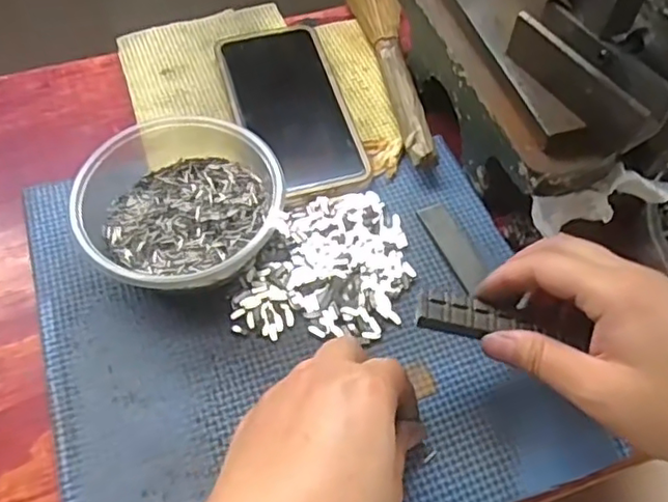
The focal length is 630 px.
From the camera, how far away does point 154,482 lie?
309mm

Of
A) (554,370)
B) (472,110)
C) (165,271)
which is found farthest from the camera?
(472,110)

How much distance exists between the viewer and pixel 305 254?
1.231 feet

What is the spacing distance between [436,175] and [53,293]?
0.248 meters

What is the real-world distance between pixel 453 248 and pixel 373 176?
0.072 m

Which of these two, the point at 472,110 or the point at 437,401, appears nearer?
the point at 437,401

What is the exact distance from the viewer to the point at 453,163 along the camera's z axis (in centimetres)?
42.3

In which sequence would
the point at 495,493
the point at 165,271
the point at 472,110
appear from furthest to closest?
1. the point at 472,110
2. the point at 165,271
3. the point at 495,493

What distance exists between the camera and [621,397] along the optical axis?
0.847 ft

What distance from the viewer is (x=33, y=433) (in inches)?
13.10

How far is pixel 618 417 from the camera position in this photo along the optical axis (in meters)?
0.260

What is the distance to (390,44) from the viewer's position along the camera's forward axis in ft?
1.539

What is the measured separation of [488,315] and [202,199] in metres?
0.179

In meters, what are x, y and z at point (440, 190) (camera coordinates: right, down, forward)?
(0.069, -0.040, 0.410)

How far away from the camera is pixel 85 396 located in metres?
0.332

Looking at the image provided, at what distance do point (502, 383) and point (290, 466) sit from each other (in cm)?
14.7

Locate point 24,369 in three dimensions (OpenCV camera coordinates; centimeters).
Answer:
(-17.3, 6.6, 35.0)

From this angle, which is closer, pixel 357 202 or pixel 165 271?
pixel 165 271

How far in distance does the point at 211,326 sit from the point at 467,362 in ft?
0.472

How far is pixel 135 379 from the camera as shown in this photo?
0.338 m

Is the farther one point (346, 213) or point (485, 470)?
point (346, 213)

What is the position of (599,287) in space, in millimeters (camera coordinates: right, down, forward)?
(114, 16, 269)

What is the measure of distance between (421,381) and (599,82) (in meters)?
0.180
